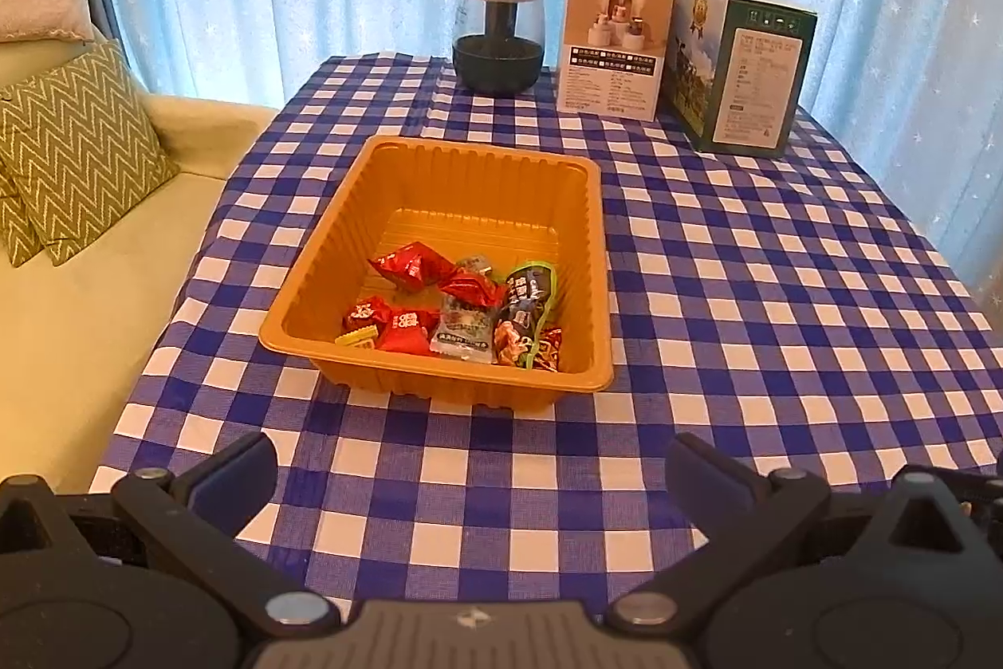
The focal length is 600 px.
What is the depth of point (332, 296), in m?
0.433
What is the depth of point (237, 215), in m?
0.546
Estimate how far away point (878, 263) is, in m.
0.541
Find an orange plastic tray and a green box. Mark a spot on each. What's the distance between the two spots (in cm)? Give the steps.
Orange plastic tray: pixel (512, 207), depth ≈ 55.2 cm
Green box: pixel (737, 49), depth ≈ 60.2 cm
Difference in the image plane ≈ 33.9 cm
Depth difference = 60.2 - 55.2 = 5.0 cm
Total distance = sqrt(difference in the image plane^2 + depth difference^2) = sqrt(33.9^2 + 5.0^2) = 34.3 cm
